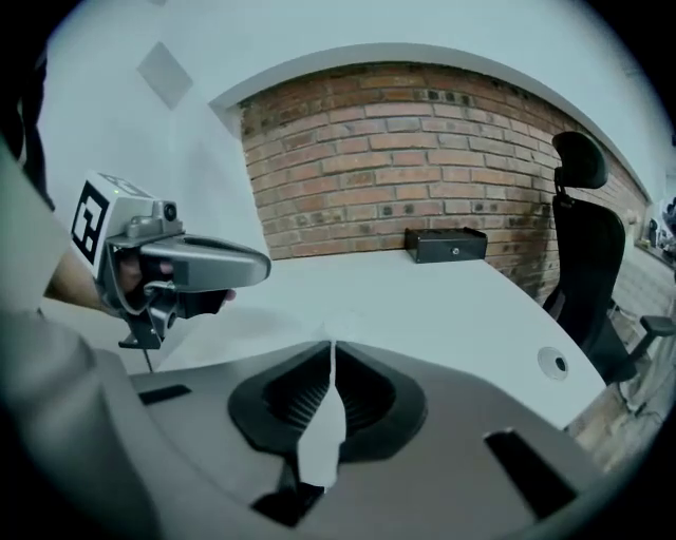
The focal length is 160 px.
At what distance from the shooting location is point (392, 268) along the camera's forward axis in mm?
460

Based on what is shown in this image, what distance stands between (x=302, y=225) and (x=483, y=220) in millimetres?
713

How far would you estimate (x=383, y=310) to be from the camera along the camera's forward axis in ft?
1.018

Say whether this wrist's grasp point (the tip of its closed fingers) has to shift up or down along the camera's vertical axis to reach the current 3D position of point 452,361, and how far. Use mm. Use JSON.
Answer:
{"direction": "down", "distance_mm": 86}

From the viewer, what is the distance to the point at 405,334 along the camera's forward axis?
248 millimetres

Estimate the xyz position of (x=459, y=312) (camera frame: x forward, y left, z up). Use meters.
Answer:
(0.260, -0.237, -0.091)

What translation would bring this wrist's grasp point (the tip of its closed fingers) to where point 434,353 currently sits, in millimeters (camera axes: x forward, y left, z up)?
(96, -154, -80)

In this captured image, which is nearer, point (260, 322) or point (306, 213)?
point (260, 322)

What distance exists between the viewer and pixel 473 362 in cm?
16.9

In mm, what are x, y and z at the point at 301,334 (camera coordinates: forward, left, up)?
(283, 68, -130)

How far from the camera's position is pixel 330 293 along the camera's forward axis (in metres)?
0.392

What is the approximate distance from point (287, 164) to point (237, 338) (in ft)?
1.869

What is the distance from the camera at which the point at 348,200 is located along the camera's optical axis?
0.540 meters

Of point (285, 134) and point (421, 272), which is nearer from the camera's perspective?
point (421, 272)

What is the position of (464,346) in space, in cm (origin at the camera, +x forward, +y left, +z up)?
(19.7, -19.9, -12.7)

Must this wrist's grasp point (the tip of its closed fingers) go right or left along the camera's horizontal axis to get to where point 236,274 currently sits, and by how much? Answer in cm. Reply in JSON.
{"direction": "left", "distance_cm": 6.9}

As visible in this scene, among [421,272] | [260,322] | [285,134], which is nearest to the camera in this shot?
[260,322]

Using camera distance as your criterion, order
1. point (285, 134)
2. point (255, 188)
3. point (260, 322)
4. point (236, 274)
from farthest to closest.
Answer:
point (255, 188) → point (285, 134) → point (260, 322) → point (236, 274)

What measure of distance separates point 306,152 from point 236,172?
0.900 ft

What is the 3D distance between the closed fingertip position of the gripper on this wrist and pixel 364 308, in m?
0.231

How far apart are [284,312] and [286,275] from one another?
0.195 meters

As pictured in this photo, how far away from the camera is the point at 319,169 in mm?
506

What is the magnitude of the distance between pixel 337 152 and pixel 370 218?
0.259m

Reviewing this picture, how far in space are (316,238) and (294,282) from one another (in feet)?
0.708

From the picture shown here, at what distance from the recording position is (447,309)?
27.5cm

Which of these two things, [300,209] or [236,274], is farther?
[300,209]

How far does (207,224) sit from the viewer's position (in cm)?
40.7
